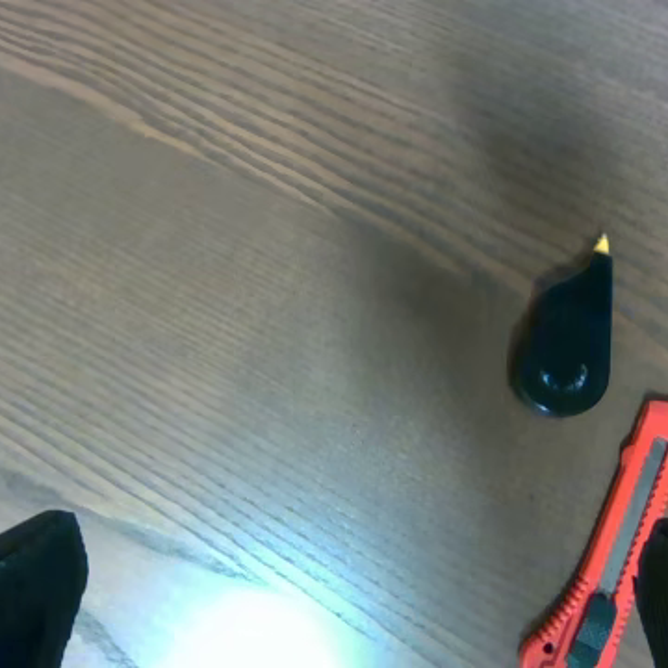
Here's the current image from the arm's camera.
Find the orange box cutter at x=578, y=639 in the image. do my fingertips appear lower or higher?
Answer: higher
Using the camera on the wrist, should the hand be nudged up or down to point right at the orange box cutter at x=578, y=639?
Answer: down
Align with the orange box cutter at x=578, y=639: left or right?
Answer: right
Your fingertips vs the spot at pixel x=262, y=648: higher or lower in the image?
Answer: higher
